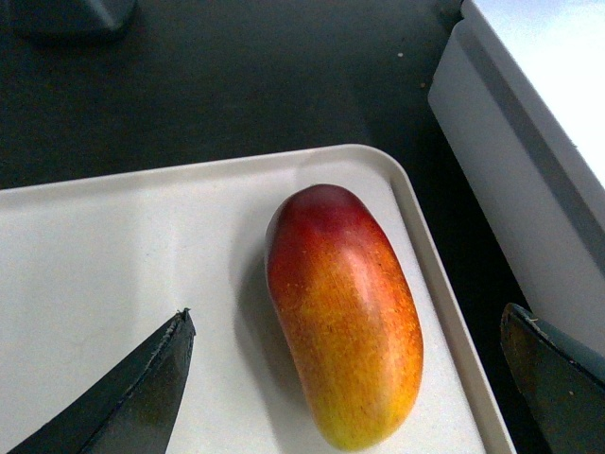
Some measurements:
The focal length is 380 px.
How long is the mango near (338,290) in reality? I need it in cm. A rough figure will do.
11 cm

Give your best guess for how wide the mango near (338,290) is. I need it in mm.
54 mm

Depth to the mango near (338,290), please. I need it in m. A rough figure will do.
0.14 m

